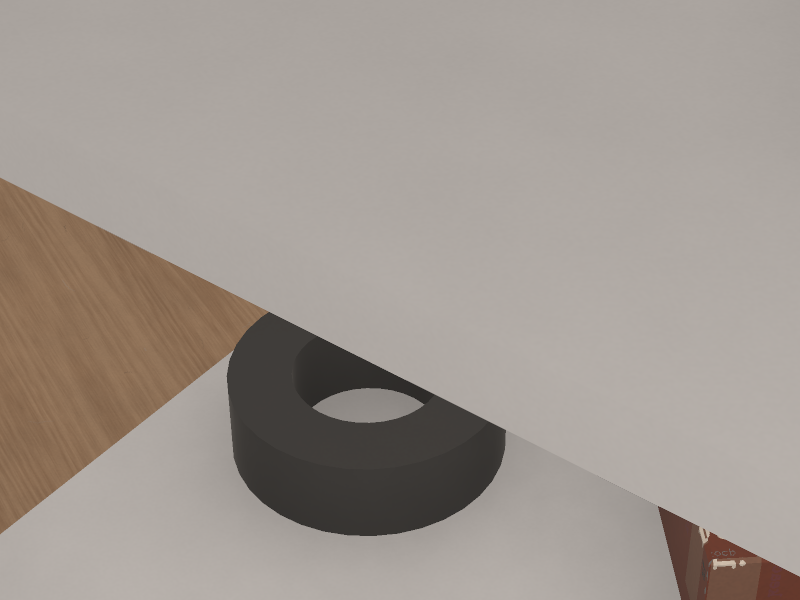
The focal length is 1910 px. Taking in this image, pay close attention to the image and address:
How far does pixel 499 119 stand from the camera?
26.2 centimetres

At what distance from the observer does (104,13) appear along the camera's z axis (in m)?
0.285

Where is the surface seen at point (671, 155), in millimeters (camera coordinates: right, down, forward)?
(36, -19, 255)

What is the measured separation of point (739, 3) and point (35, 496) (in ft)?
1.267

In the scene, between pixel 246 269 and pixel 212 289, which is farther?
pixel 212 289

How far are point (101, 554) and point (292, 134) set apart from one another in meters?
0.156

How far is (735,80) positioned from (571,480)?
0.152 metres

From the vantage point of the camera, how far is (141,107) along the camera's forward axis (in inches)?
10.45

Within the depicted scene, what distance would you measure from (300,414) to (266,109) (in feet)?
0.453

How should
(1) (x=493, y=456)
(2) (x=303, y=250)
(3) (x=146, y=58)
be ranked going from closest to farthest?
(2) (x=303, y=250), (3) (x=146, y=58), (1) (x=493, y=456)

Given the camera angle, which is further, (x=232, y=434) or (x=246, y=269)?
(x=232, y=434)

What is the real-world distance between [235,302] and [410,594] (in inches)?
12.74

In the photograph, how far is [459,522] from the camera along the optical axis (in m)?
0.396

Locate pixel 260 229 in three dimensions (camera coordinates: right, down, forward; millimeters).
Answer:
(-18, -9, 243)

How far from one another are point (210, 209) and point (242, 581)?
6.01 inches

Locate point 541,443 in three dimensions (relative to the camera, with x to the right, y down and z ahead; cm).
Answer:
(1.7, 1.7, 23.0)

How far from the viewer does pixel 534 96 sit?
0.267 m

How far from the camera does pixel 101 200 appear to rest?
0.261m

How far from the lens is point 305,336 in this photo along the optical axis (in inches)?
16.25

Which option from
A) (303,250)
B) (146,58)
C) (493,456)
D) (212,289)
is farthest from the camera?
(212,289)

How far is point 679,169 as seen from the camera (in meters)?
0.253

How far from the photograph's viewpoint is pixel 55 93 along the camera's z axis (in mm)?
268
